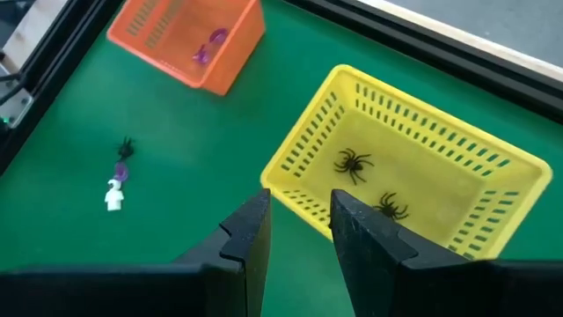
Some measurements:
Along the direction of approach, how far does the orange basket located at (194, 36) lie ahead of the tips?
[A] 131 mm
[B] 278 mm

[B]

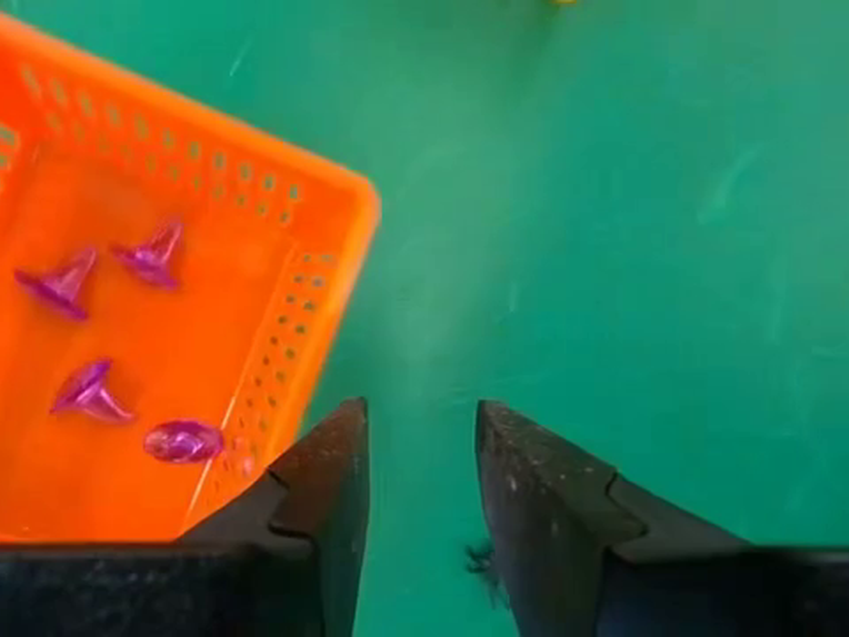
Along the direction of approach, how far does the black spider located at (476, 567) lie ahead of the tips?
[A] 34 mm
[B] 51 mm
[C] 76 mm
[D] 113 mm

[C]

